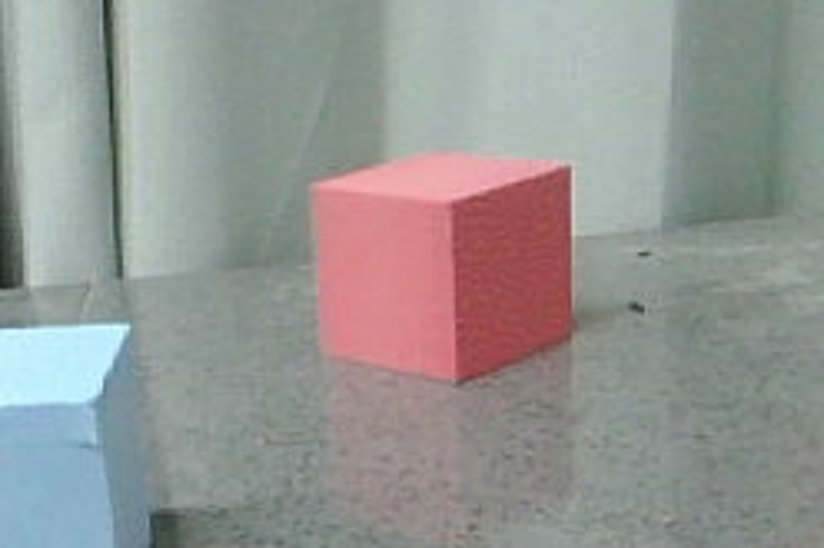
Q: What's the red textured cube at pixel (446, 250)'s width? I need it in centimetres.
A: about 8.3 centimetres
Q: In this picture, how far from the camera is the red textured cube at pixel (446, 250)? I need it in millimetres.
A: about 514 millimetres
